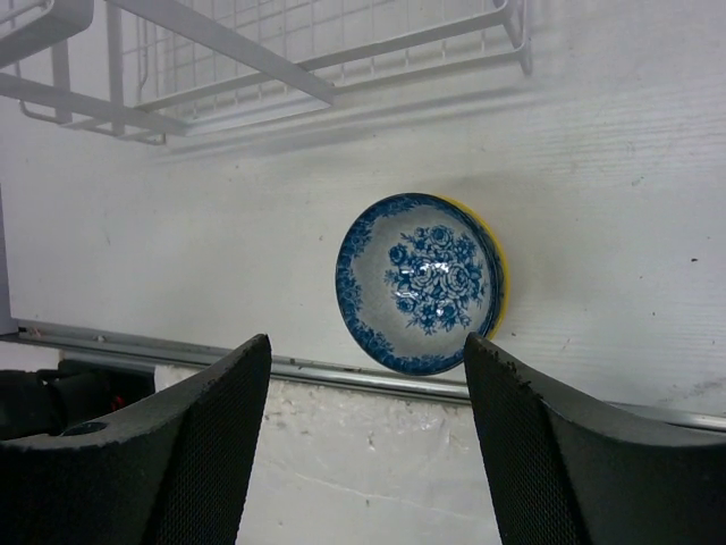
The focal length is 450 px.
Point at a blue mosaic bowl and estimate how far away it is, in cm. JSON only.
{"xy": [420, 271], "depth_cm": 32.7}
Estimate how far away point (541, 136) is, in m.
0.310
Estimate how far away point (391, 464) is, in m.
0.379
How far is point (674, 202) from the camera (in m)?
0.277
